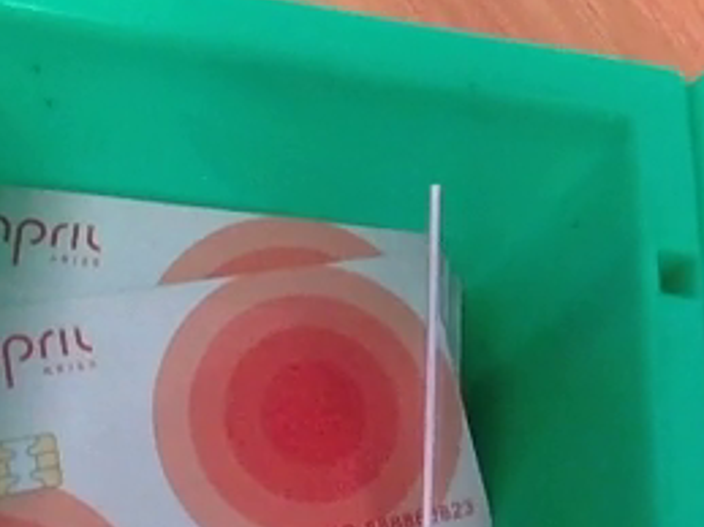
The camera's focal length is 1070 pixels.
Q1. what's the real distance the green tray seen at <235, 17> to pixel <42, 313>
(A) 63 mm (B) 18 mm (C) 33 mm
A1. (A)

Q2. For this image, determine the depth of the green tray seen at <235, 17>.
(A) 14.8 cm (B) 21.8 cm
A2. (A)

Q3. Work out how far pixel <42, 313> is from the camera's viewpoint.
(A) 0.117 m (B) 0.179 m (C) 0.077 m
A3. (B)

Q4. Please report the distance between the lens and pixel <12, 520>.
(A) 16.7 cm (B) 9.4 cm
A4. (A)

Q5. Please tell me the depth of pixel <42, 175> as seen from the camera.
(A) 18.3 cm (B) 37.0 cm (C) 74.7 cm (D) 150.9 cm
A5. (A)

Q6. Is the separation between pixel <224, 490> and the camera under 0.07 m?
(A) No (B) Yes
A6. (A)

